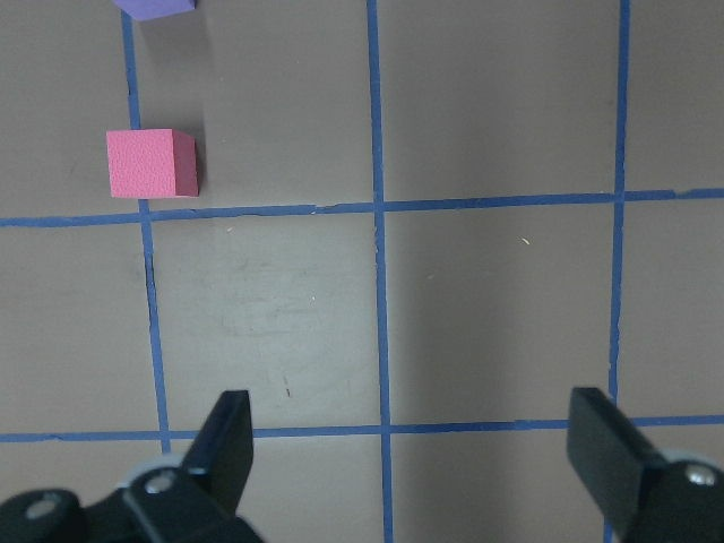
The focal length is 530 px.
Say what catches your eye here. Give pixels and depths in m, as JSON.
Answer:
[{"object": "pinkish-red block", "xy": [151, 164], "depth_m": 0.472}]

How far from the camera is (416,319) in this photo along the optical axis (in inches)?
21.57

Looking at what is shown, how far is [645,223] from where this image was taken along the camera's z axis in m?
0.529

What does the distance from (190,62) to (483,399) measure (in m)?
0.452

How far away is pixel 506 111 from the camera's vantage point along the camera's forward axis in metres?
0.516

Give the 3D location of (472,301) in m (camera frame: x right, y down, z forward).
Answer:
(0.104, 0.033, 0.544)

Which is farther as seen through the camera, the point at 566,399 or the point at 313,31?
the point at 566,399

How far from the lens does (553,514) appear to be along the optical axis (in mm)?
575

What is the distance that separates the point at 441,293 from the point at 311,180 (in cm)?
17.5

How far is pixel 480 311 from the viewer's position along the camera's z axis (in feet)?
1.789

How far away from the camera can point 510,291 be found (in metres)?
0.542

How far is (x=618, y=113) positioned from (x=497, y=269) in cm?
19.1

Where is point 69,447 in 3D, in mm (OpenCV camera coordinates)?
(-330, 195, 576)

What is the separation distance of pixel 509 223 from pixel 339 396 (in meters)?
0.252

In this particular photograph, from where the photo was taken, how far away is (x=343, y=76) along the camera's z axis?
0.515 m

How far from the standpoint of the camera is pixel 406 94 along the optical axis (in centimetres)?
51.6
